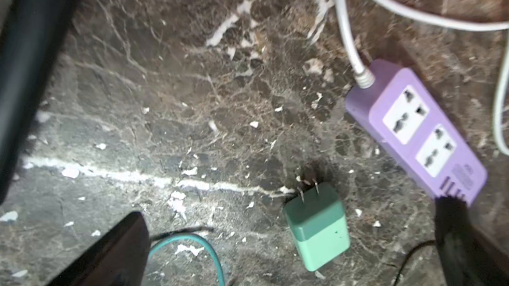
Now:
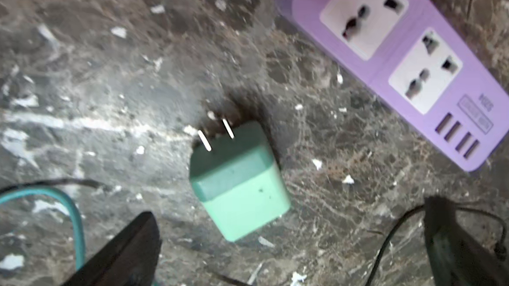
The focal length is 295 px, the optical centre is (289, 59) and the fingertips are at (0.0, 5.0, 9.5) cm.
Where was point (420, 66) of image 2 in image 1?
[433, 147]
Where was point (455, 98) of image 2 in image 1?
[451, 166]
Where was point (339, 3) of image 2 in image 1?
[392, 112]
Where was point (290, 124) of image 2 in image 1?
[345, 184]
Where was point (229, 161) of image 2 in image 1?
[321, 211]
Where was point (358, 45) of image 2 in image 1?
[401, 136]
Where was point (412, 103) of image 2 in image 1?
[428, 170]
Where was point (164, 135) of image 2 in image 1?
[268, 193]
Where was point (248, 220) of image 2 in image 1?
[325, 255]
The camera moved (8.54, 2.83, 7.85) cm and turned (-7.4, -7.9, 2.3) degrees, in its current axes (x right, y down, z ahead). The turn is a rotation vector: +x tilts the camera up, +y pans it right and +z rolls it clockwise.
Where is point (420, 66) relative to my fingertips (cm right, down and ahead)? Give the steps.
Match in image 1: (433, 147)
Lens distortion: small
Without the rotation = (433, 147) rotated by (7.4, 7.9, -2.3) degrees = (485, 105)
Disparity in x = 485 - 420 = 65 px
Pixels from centre = 485 - 289 = 196 px
Depth = (focal length * move right - pixels from centre * move ahead) / disparity = (295 * 8.54 - 196 * 7.85) / 65 = (2519.3 - 1538.6) / 65 = 980.7 / 65 = 15.1 cm
Right of the camera = (x - centre x) * depth / focal length = (420 - 289) * 15.1 / 295 = 6.7 cm
Down from the camera = (y - centre y) * depth / focal length = (66 - 59) * 15.1 / 295 = 0.4 cm
From the fingertips = (right, down, depth) - fingertips = (6.7, 0.4, 15.1) - (0.0, 5.0, 9.5) = (6.7, -4.6, 5.6) cm
Is that point where the fingertips would close? no
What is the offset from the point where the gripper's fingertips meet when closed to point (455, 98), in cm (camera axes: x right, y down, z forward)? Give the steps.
Match in image 1: (451, 166)
Lens distortion: small
Without the rotation = (451, 166) rotated by (7.4, 7.9, -2.3) degrees = (505, 125)
Disparity in x = 505 - 455 = 50 px
Pixels from centre = 505 - 289 = 216 px
Depth = (focal length * move right - pixels from centre * move ahead) / disparity = (295 * 8.54 - 216 * 7.85) / 50 = (2519.3 - 1695.6) / 50 = 823.7 / 50 = 16.5 cm
Right of the camera: about 9.3 cm
Down from the camera: about 2.0 cm
From the fingertips = (right, down, depth) - fingertips = (9.3, 2.0, 16.5) - (0.0, 5.0, 9.5) = (9.3, -3.0, 7.0) cm
Is that point where the fingertips would close? no
